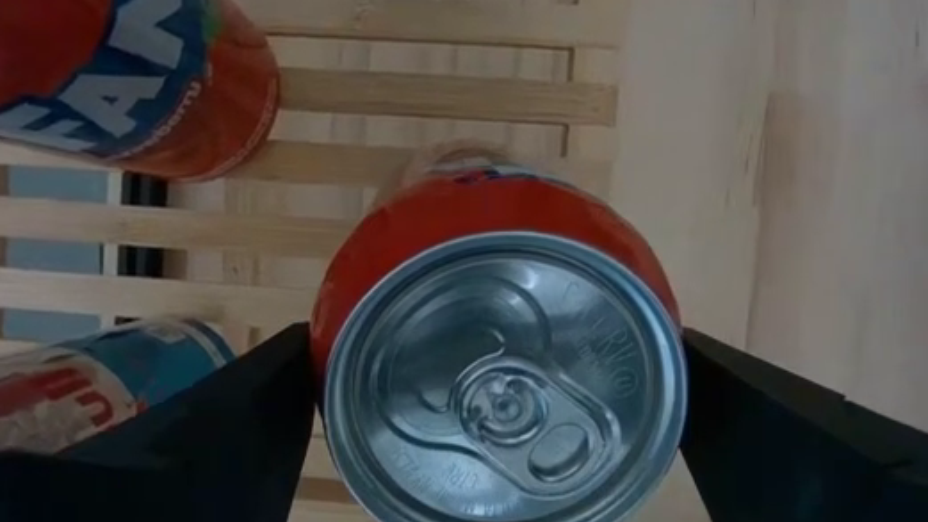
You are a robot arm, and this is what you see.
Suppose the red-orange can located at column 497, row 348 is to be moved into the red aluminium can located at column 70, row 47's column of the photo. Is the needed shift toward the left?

Yes

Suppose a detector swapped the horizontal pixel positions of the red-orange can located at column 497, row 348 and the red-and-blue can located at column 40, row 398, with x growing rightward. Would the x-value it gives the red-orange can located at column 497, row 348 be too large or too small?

Too small

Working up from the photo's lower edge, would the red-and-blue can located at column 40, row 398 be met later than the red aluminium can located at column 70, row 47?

No

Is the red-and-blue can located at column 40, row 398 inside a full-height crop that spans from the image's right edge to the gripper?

No

